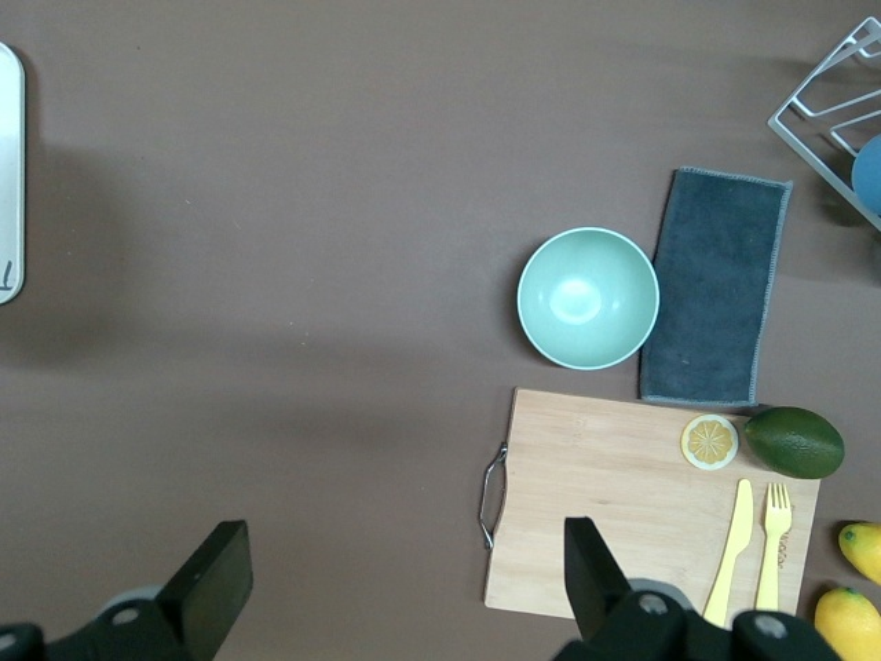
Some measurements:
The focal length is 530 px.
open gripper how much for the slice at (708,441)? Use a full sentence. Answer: The slice at (708,441) is approximately 6.0 centimeters in width.
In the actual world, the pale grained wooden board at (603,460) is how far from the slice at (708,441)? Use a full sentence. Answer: The real-world distance between the pale grained wooden board at (603,460) and the slice at (708,441) is approximately 10.9 centimeters.
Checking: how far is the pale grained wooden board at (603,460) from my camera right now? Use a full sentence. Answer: The z-distance from the camera to the pale grained wooden board at (603,460) is 54.9 centimeters.
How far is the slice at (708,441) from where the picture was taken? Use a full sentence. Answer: The slice at (708,441) sits 54.6 centimeters from the camera.
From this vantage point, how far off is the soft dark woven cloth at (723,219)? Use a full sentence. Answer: The soft dark woven cloth at (723,219) lies at roughly 53.7 centimeters from the camera.
